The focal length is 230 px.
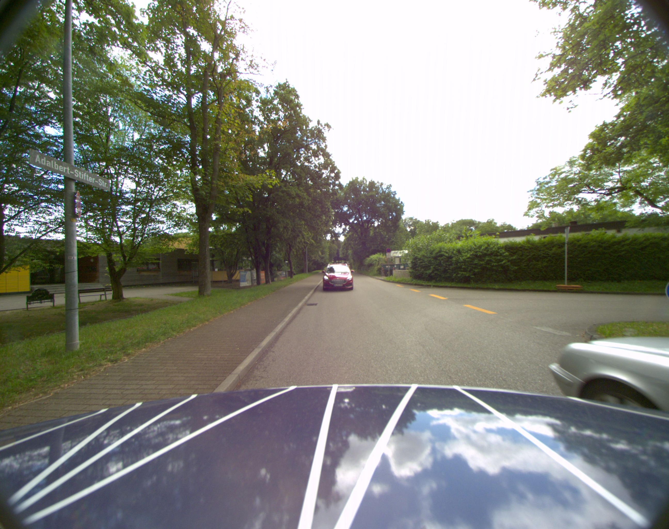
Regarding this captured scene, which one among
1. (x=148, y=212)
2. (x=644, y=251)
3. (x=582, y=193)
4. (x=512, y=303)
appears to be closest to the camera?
(x=512, y=303)

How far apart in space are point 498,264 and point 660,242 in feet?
20.3

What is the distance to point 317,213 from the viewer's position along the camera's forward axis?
58.6 ft

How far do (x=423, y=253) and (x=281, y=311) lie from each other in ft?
41.3

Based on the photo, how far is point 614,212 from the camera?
19.1 metres

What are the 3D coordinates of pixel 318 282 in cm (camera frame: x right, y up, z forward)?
(-148, -134, 2050)

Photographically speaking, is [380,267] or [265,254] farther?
[380,267]

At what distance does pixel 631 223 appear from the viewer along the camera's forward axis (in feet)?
50.3

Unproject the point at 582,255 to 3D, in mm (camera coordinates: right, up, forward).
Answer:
(12291, 564, 11687)

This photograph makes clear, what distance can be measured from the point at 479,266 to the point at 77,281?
33.0 meters

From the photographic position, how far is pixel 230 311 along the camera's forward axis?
25.0 feet

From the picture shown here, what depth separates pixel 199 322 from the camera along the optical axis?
5994 mm

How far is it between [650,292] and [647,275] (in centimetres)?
117

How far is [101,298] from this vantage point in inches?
594

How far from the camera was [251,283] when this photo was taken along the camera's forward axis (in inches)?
1163

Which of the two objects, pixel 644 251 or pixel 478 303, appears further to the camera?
pixel 644 251

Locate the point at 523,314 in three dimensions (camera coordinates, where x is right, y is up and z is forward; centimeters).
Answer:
(582, -146, 730)

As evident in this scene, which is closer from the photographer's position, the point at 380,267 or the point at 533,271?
the point at 533,271

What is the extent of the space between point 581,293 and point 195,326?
15728 mm

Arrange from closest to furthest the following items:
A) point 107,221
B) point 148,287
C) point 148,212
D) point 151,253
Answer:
point 107,221
point 148,212
point 151,253
point 148,287

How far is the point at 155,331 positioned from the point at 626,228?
90.9 ft

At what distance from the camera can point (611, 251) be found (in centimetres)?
1123

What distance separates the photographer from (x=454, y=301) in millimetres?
10043
